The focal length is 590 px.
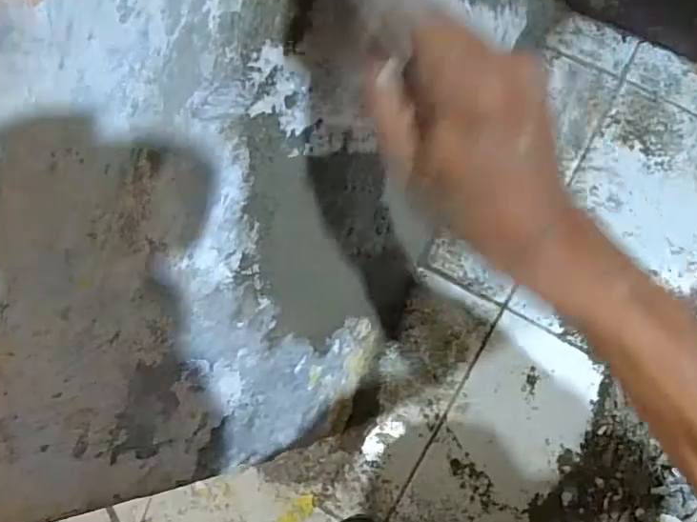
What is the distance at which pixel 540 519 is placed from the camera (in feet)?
1.825

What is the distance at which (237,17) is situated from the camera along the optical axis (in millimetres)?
251

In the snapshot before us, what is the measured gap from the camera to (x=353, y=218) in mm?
470

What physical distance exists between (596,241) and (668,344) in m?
0.061

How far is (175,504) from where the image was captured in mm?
721

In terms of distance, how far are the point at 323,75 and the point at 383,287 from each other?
13.77 inches

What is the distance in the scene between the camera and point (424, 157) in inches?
9.86

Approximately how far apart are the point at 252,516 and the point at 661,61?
73.6cm

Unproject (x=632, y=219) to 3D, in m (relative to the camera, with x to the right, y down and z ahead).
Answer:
(0.296, -0.055, 0.573)

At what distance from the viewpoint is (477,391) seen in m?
0.599

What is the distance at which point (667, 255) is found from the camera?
552 mm

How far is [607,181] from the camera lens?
0.590 metres

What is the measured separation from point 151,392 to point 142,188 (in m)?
0.126

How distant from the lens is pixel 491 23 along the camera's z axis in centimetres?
51.1

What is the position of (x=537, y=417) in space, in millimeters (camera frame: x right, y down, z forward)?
(195, 159, 572)

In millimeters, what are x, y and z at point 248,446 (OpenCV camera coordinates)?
(-81, 145, 447)

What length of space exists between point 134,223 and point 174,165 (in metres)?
0.033
